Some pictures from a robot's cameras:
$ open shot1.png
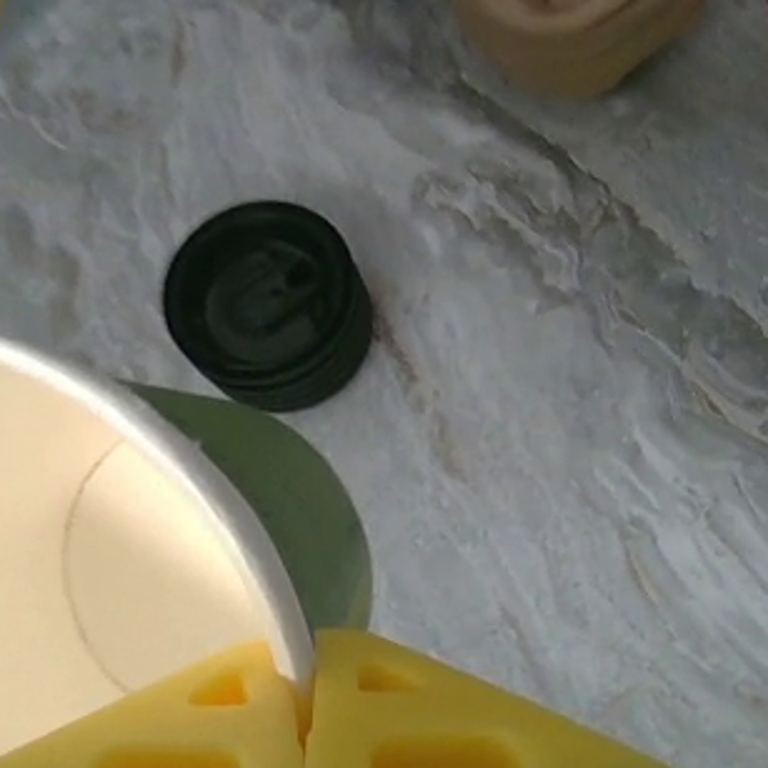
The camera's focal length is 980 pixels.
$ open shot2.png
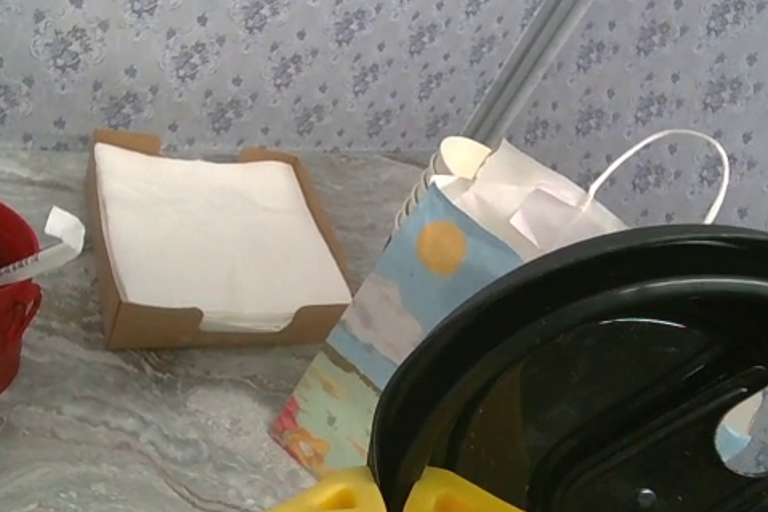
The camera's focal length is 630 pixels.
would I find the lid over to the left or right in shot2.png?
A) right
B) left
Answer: A)
